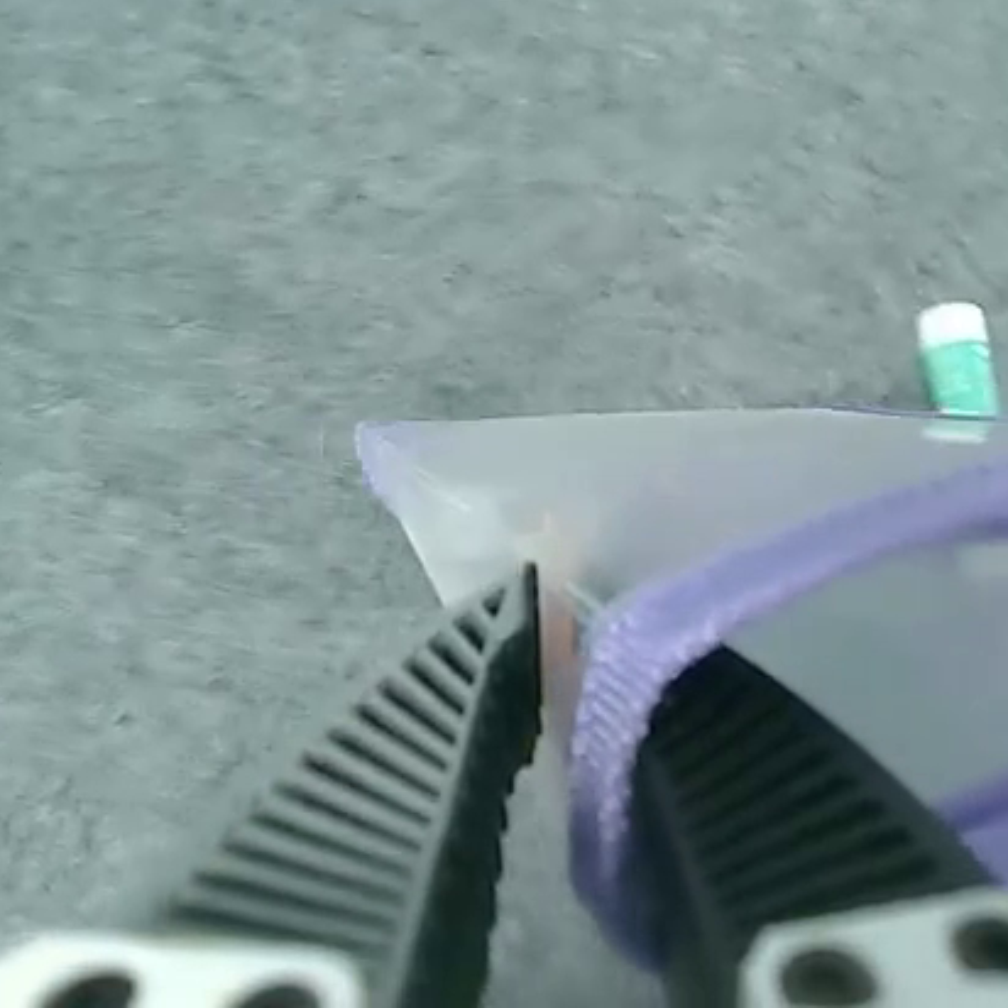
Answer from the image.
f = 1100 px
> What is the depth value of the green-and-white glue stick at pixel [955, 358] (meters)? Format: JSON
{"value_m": 0.333}
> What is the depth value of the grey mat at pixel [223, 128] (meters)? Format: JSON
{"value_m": 0.336}
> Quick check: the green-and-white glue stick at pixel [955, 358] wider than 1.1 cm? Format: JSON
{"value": true}
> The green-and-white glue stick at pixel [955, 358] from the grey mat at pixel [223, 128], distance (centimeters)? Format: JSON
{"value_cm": 23.2}
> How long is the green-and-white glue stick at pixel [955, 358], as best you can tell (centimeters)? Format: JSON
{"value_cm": 3.6}
